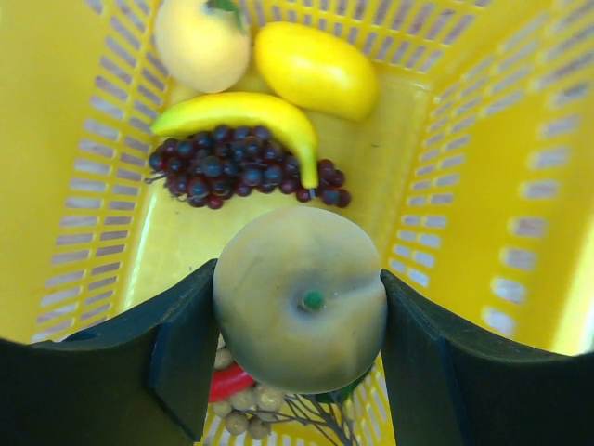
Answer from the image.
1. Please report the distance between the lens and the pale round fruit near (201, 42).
28.7 cm.
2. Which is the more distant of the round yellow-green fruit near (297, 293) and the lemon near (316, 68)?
The farther one is the lemon.
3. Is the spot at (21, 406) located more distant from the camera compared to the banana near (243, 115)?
No
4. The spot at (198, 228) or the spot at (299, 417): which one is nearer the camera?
That's the spot at (299, 417).
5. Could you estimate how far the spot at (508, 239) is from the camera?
Maybe 18.5 cm.
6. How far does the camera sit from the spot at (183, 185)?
32.9 cm from the camera.
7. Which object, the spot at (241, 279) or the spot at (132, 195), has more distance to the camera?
Looks like the spot at (132, 195).
